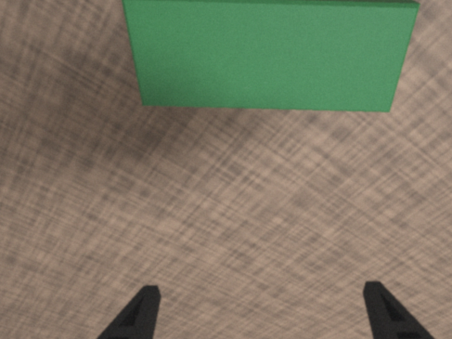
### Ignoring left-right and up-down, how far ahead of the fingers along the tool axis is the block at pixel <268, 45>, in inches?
3.3

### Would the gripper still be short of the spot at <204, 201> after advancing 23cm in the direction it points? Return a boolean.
false

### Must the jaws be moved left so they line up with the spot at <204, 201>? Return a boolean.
true

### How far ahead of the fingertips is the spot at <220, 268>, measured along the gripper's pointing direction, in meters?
0.119

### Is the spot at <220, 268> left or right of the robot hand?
left

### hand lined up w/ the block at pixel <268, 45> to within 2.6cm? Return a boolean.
false

